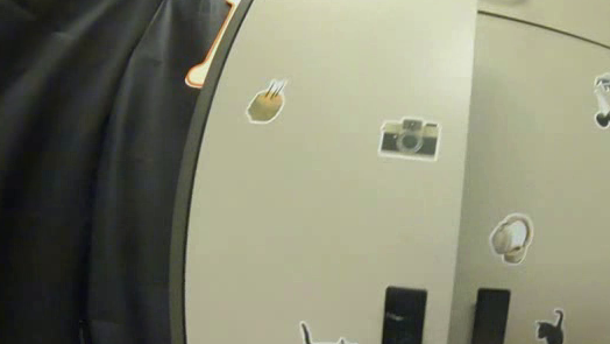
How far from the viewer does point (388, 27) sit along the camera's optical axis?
308 mm

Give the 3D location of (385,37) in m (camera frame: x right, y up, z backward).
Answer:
(0.061, 0.135, -0.305)

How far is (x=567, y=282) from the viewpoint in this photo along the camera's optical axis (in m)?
0.256

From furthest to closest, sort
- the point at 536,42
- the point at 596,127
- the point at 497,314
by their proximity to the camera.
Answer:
the point at 536,42 > the point at 596,127 > the point at 497,314

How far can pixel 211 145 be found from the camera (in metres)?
0.354

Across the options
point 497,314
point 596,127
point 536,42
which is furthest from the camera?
point 536,42

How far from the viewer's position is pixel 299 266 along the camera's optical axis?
0.288 meters

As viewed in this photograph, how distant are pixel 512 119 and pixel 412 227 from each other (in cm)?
16.4

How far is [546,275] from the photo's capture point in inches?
10.33

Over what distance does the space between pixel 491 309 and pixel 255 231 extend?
21.2 centimetres

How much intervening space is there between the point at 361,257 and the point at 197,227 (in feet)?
0.530

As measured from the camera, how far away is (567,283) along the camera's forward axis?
0.256 m

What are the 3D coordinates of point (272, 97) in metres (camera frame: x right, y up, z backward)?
(-0.032, 0.077, -0.337)

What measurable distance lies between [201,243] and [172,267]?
5.4 cm

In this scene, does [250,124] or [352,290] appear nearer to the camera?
[352,290]

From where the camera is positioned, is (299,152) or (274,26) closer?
(299,152)

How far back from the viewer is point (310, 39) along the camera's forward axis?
341 mm

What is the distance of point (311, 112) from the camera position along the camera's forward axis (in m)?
0.315

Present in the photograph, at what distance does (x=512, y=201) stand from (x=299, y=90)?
219 millimetres

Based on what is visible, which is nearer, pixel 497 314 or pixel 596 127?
pixel 497 314

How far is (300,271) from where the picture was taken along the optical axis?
0.287 m

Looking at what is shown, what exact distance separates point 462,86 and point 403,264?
0.529 ft

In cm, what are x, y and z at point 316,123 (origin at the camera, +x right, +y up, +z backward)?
(0.8, 4.6, -31.0)
